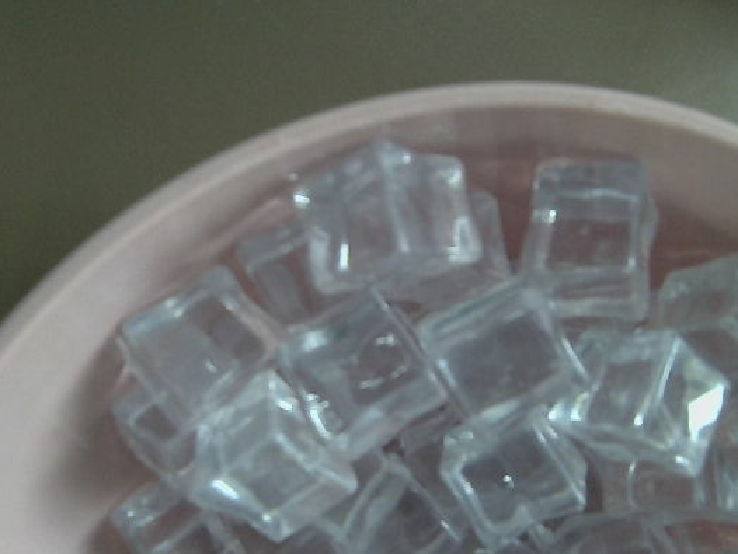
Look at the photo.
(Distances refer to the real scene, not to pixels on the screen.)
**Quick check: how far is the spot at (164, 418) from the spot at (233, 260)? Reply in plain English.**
The actual distance between the spot at (164, 418) and the spot at (233, 260) is close to 1.3 inches.

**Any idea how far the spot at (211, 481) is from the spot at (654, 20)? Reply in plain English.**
In the real scene, the spot at (211, 481) and the spot at (654, 20) are separated by 7.2 inches, point to point.

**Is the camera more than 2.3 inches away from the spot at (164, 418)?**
Yes.

